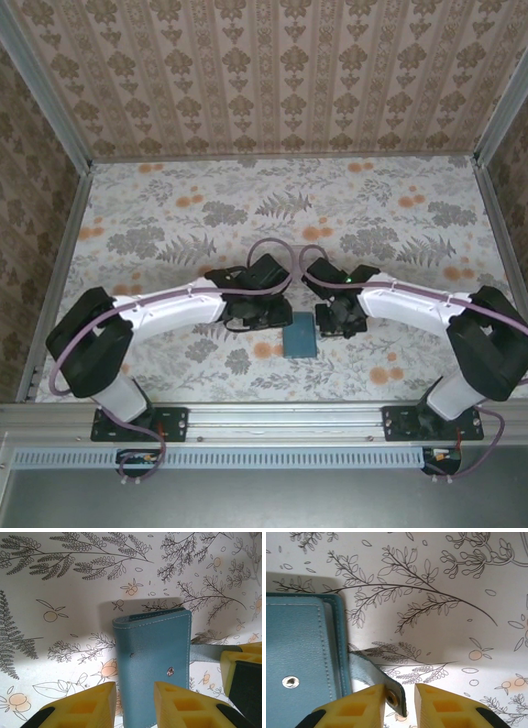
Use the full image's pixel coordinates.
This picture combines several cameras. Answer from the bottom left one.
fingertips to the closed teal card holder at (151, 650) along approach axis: 0.037 meters.
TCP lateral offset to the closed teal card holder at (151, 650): 0.013 meters right.
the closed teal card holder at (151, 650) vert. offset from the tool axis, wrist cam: 0.002 meters up.
